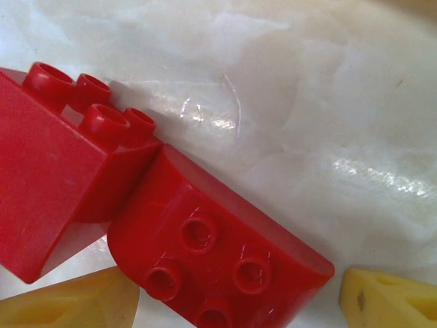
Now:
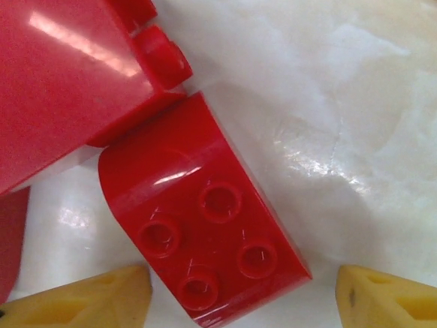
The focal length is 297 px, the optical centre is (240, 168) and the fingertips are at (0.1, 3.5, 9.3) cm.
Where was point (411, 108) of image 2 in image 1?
[306, 78]
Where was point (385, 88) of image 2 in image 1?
[274, 63]
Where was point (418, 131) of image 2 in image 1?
[319, 99]
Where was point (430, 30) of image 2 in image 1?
out of view
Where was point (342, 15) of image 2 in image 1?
[217, 5]
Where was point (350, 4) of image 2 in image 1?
out of view
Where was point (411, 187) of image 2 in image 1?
[328, 157]
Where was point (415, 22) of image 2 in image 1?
out of view
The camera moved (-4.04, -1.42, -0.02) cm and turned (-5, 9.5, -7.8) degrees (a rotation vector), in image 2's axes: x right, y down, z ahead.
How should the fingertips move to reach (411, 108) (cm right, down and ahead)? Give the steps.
In image 1: (306, 78)
Lens distortion: small
Without the rotation = (306, 78) rotated by (5, -9.5, 7.8) degrees = (270, 58)
Shift in x = 270 − 411 = -141 px
Pixels from centre = 270 − 240 = 30 px
Depth = (focal length × move right − pixels from centre × move ahead) ÷ shift = (297 × (-4.04) − 30 × (-0.02)) ÷ (-141) = (-1199.88 − (-0.6)) ÷ (-141) = -1199.28 ÷ (-141) = 8.5 cm
Right of the camera = (x − centre x) × depth ÷ focal length = (411 − 240) × 8.5 ÷ 297 = 4.9 cm
Down from the camera = (y − centre y) × depth ÷ focal length = (108 − 168) × 8.5 ÷ 297 = -1.7 cm
From the fingertips = (right, down, depth) − fingertips = (4.9, -1.7, 8.5) − (0.1, 3.5, 9.3) = (4.8, -5.2, -0.8) cm
Between the fingers? no
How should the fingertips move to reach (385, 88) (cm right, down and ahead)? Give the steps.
In image 1: (274, 63)
Lens distortion: small
Without the rotation = (274, 63) rotated by (5, -9.5, 7.8) degrees = (241, 36)
Shift in x = 241 − 385 = -144 px
Pixels from centre = 241 − 240 = 1 px
Depth = (focal length × move right − pixels from centre × move ahead) ÷ shift = (297 × (-4.04) − 1 × (-0.02)) ÷ (-144) = (-1199.88 − (-0.02)) ÷ (-144) = -1199.86 ÷ (-144) = 8.3 cm
Right of the camera = (x − centre x) × depth ÷ focal length = (385 − 240) × 8.3 ÷ 297 = 4.1 cm
Down from the camera = (y − centre y) × depth ÷ focal length = (88 − 168) × 8.3 ÷ 297 = -2.2 cm
From the fingertips = (right, down, depth) − fingertips = (4.1, -2.2, 8.3) − (0.1, 3.5, 9.3) = (4.0, -5.7, -1.0) cm
Between the fingers? no
